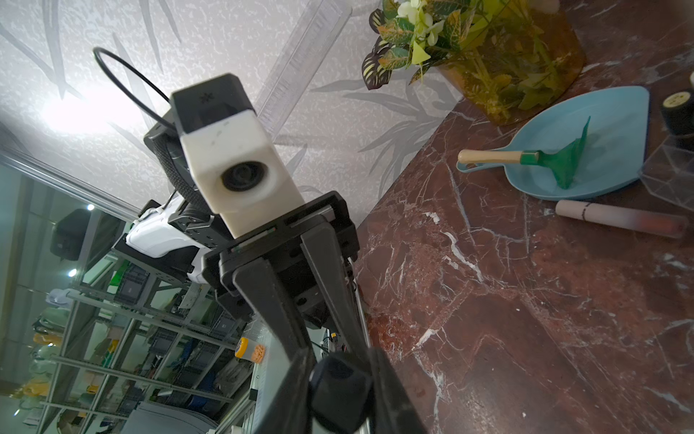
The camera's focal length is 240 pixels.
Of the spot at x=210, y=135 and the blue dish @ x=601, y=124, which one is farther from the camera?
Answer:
The blue dish @ x=601, y=124.
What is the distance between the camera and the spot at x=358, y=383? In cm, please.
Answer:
About 7.2 cm.
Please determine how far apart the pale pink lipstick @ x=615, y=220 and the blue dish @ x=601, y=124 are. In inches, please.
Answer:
About 5.5 in.
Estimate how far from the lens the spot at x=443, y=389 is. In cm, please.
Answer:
About 31.9 cm.
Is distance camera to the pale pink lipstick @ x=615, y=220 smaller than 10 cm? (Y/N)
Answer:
N.
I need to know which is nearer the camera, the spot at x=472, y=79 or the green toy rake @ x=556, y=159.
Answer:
The green toy rake @ x=556, y=159.
